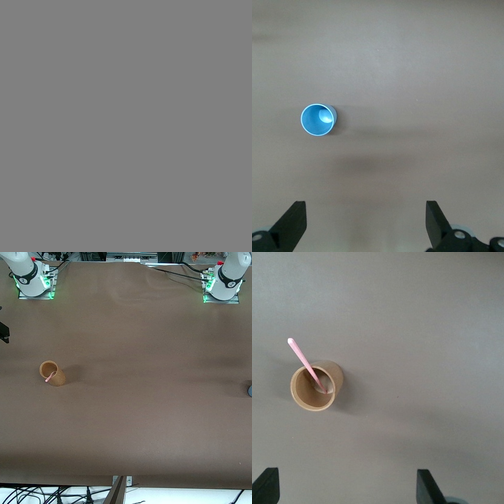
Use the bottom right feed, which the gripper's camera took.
Prompt: Would you say the stick at (308, 365) is left or right of the gripper?
Response: Left

Prompt: How far up or down in the gripper frame must the TCP shift to be aligned with the stick at (308, 365)?
Response: Up by 0.073 meters

Prompt: If the hand keeps moving straight where it points, how far until the fingertips are level with the stick at (308, 365)?
Response: 0.224 meters

